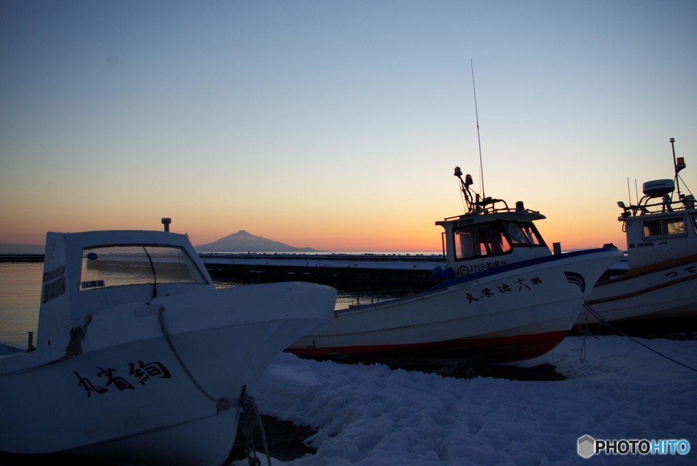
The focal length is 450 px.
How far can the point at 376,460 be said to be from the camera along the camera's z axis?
4.37m

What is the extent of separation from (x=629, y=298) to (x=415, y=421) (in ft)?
30.9

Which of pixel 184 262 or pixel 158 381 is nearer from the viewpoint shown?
pixel 158 381

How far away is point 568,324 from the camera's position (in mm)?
8531

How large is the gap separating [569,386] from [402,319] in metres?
3.31

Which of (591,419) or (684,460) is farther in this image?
(591,419)

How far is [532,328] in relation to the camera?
27.9 feet

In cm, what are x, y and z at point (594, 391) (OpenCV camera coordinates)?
(371, 239, 671)

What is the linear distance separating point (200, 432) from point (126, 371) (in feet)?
3.07

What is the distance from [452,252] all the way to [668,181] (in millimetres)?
7898

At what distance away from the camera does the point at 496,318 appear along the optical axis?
27.8ft

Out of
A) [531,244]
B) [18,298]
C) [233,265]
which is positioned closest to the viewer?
[531,244]

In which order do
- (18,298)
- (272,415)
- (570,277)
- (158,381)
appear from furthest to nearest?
(18,298) > (570,277) > (272,415) > (158,381)

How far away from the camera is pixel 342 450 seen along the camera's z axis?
471cm

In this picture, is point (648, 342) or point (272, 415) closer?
point (272, 415)

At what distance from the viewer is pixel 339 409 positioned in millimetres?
6160

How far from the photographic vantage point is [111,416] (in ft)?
13.6

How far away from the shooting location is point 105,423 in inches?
164

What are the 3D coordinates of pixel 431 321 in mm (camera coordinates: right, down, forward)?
(1662, 1779, 8953)

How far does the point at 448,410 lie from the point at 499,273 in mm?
3093

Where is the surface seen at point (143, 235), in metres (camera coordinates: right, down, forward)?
(-2.52, 0.03, 5.47)

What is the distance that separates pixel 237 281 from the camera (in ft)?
161

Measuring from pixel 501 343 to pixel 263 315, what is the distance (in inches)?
249
